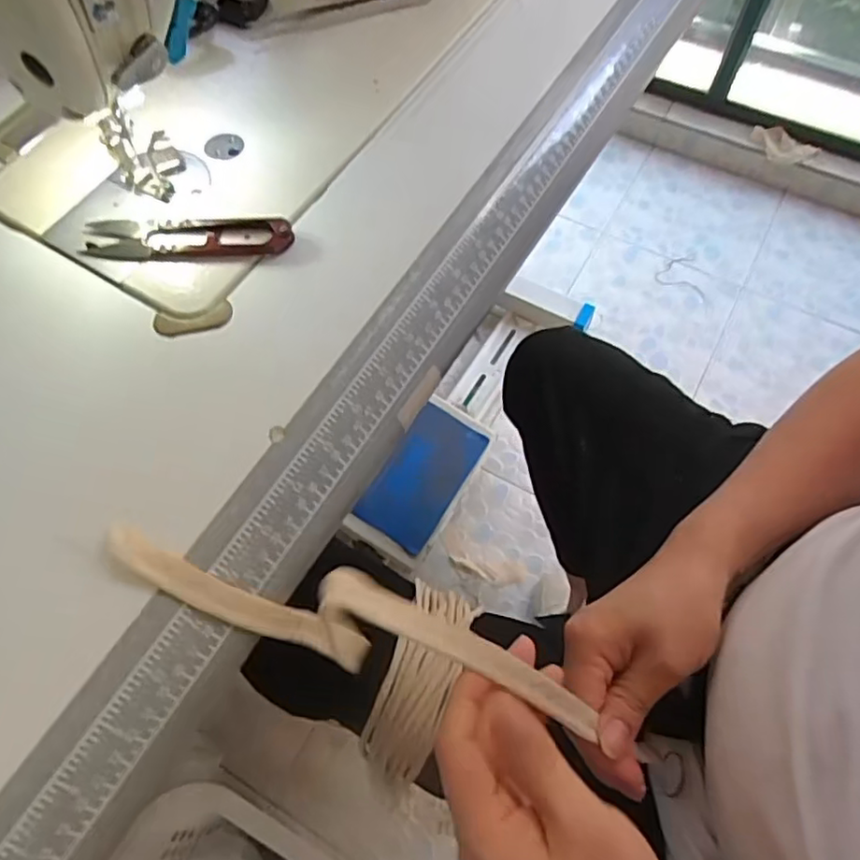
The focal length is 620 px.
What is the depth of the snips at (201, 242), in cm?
35.6
